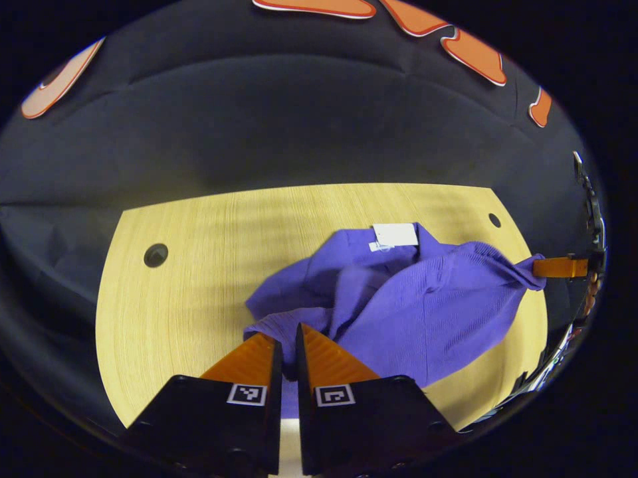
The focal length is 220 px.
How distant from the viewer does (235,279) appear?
0.330 meters

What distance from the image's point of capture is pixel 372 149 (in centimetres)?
35.9

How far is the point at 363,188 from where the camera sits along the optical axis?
0.492m

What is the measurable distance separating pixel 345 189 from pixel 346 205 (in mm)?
56

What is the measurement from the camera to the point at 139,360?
0.673 ft

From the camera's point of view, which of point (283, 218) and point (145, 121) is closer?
point (145, 121)

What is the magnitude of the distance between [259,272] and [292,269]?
57 mm

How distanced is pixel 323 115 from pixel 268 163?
14.5 centimetres

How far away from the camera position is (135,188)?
1.015 ft

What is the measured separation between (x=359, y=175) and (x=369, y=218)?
11.1cm

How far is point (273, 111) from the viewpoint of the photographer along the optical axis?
238mm

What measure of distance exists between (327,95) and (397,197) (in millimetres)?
334

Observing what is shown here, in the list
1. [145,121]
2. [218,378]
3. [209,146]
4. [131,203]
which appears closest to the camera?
[218,378]

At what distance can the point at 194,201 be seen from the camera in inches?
16.53

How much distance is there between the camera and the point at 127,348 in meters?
0.211

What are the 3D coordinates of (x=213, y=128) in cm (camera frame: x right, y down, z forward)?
(-14.4, -18.5, 24.0)

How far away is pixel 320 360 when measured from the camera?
0.320 feet

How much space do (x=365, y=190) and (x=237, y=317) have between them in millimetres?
409

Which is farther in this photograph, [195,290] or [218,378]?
[195,290]

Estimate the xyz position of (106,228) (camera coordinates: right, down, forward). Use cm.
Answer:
(-62.7, -4.2, 39.3)

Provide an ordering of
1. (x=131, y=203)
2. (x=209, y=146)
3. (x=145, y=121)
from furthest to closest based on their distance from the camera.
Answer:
1. (x=131, y=203)
2. (x=209, y=146)
3. (x=145, y=121)

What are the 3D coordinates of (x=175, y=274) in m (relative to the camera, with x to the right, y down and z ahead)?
(-0.259, 0.074, 0.317)
